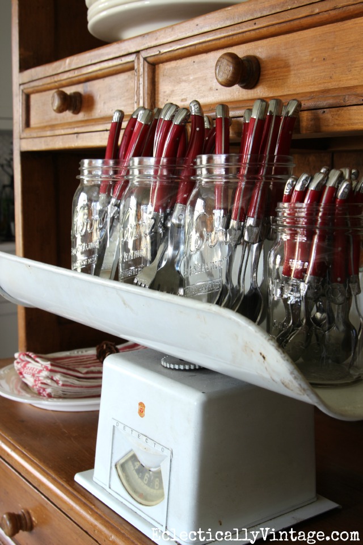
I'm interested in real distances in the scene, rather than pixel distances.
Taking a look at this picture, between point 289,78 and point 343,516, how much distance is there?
0.49 m

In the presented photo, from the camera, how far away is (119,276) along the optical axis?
2.35 ft

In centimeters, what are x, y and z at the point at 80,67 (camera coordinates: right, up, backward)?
(-16, 33, -96)

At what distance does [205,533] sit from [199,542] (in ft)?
0.03

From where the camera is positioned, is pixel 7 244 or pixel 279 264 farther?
pixel 7 244

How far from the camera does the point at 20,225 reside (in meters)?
1.27

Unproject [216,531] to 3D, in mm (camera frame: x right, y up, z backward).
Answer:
(36, -262, -611)

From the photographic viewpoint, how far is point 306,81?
0.61 m

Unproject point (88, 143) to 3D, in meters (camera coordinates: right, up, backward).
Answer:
(-0.15, 0.21, -0.97)

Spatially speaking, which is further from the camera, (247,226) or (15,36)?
(15,36)

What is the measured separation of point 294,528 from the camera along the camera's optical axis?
657 mm

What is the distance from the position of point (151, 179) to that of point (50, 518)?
467 mm

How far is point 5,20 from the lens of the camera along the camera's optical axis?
2.59 meters

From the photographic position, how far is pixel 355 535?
0.66m

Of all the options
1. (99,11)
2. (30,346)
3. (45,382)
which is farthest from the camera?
(30,346)

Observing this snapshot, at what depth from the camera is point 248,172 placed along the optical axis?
0.58 m

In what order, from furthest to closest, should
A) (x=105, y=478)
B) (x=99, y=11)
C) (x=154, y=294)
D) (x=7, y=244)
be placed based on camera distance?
(x=7, y=244), (x=99, y=11), (x=105, y=478), (x=154, y=294)

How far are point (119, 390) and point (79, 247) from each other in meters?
0.21

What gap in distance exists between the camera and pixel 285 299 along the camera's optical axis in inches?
22.6

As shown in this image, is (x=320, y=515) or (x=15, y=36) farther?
(x=15, y=36)

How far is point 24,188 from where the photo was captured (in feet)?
4.15

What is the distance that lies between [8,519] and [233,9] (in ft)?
2.44

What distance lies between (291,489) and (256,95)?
17.3 inches
